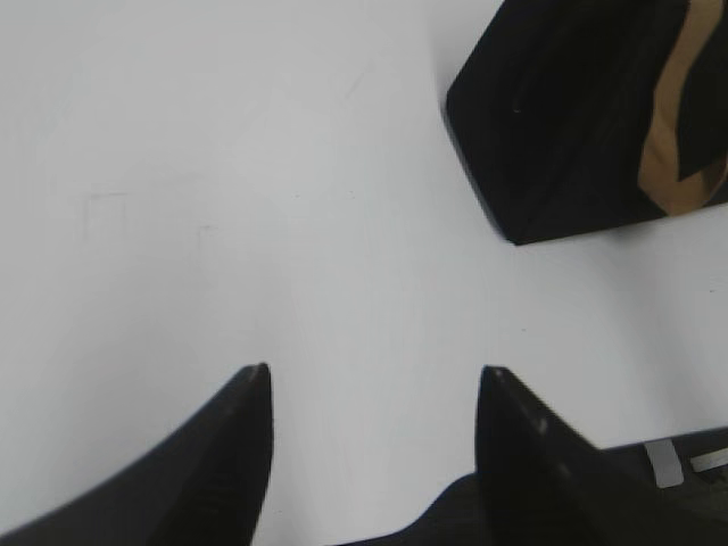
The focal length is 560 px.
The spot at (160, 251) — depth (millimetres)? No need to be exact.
415
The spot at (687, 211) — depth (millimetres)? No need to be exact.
414
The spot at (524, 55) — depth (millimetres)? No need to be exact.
377
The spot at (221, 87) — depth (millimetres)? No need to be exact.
501
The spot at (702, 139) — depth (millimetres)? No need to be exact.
369
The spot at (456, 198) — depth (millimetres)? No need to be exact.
470
